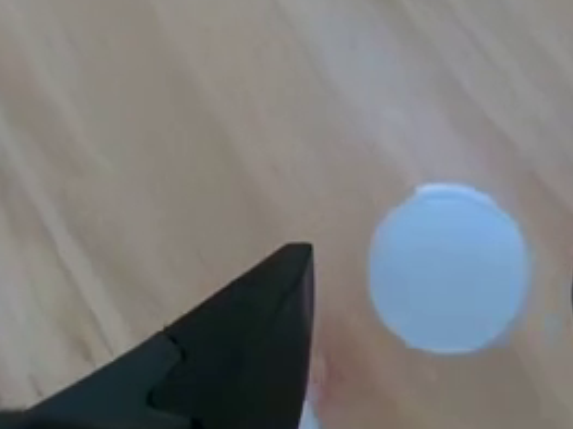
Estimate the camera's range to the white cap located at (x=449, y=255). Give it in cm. about 11.2 cm
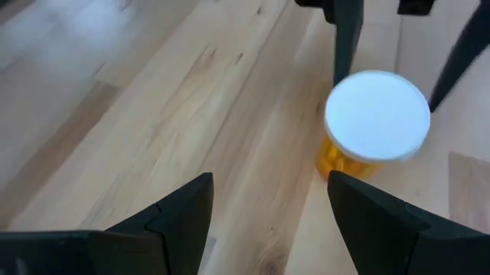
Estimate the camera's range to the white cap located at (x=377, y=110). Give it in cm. about 11.8 cm
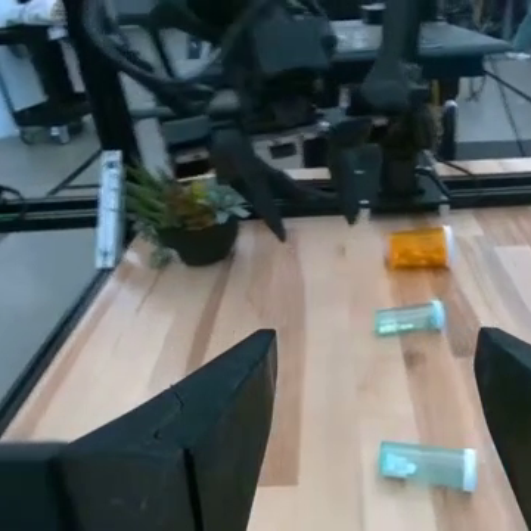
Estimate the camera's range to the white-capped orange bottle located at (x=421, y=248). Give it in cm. about 52.5 cm
